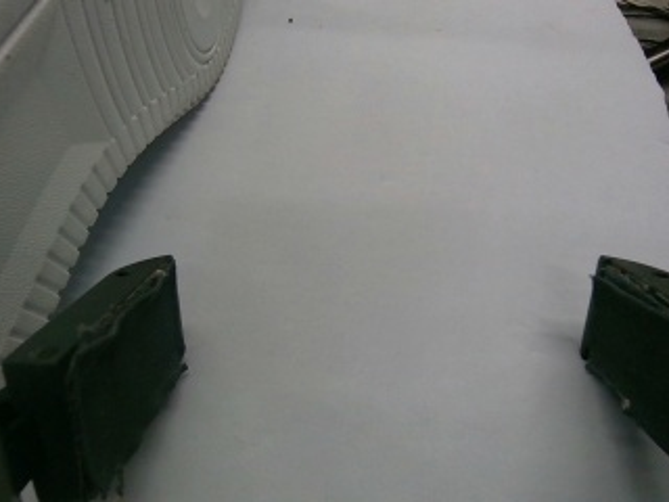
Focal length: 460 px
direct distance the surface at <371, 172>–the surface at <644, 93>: 10.5 cm
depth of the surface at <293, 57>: 17.2 cm
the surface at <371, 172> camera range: 13.4 cm
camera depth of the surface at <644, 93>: 15.5 cm
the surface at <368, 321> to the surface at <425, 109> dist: 8.2 cm
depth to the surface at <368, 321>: 10.5 cm
